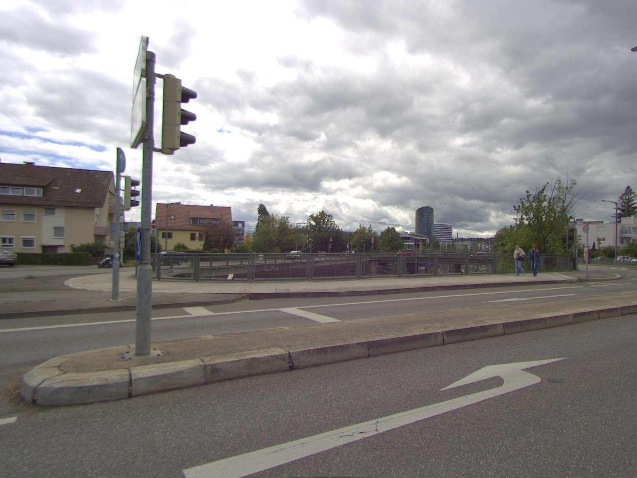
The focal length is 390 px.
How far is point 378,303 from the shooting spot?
34.9 ft

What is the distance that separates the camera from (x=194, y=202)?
260 ft

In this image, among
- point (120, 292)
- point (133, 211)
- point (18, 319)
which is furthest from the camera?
point (120, 292)

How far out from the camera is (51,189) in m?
45.8

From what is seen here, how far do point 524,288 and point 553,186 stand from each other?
15857 mm

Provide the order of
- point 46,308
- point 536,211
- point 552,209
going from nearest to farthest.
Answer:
point 46,308 → point 552,209 → point 536,211

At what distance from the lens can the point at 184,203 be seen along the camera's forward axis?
7844 cm

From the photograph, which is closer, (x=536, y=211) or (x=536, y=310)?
(x=536, y=310)

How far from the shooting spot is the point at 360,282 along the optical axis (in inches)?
582

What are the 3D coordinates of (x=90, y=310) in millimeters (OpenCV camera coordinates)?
(-5355, 1630, 9415)

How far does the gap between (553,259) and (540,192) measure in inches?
184

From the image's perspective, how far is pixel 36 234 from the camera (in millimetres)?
44261

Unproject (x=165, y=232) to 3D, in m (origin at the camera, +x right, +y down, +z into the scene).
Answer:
(-28.42, -1.15, 73.88)

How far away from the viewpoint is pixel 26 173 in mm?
46410

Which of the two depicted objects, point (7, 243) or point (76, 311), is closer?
point (76, 311)

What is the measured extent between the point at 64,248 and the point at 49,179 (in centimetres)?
845

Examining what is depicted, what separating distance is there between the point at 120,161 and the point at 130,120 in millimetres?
7350

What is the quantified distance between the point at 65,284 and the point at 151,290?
5.53 m

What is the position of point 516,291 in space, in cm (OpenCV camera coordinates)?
(696, 177, 1352)

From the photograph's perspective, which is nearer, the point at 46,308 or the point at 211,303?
the point at 46,308

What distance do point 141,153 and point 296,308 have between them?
603 centimetres

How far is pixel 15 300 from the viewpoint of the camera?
33.2ft

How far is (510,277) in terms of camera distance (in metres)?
18.2
